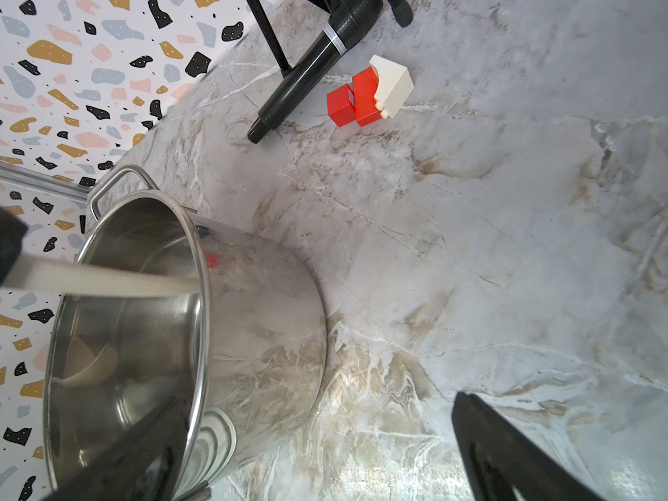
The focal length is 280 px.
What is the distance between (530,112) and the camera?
254 mm

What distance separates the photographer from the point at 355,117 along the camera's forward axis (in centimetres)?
34.2

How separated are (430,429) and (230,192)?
0.394 meters

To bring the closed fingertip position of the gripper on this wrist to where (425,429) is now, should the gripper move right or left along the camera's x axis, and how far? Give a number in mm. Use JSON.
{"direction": "right", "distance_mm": 85}

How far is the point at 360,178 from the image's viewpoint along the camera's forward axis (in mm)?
329

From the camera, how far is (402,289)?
285 mm

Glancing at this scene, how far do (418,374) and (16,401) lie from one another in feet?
2.725

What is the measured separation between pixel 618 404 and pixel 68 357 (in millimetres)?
483

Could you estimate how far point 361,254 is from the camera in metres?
0.313

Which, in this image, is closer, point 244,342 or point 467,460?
point 467,460

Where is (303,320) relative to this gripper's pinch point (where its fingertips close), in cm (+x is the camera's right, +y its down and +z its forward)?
(-2.7, 1.4, 18.0)

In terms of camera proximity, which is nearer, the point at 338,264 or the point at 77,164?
the point at 338,264

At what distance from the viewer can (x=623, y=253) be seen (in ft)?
0.694

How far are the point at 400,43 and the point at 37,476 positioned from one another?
98.7 cm

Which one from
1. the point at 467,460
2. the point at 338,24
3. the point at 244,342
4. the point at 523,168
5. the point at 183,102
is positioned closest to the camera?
the point at 467,460

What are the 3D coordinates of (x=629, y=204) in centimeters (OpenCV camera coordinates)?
(21.6, -3.2, 21.4)

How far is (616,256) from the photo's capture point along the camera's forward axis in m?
0.213

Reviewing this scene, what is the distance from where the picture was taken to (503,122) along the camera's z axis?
0.263 meters

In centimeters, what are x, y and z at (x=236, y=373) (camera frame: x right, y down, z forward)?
(-6.7, 7.9, 19.0)

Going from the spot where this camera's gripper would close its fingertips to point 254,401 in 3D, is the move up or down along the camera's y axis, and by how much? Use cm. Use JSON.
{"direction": "down", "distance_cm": 5.5}

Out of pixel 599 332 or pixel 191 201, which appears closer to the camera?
pixel 599 332

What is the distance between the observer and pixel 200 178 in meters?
0.492

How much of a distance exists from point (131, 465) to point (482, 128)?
1.048 ft

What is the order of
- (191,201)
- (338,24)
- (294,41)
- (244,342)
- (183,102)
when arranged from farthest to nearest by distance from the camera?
(183,102) → (191,201) → (294,41) → (338,24) → (244,342)

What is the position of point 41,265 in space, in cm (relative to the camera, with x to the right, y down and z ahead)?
(-13.5, 0.7, 12.3)

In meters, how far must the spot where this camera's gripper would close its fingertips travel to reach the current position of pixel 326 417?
0.240

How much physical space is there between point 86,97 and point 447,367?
79.2 cm
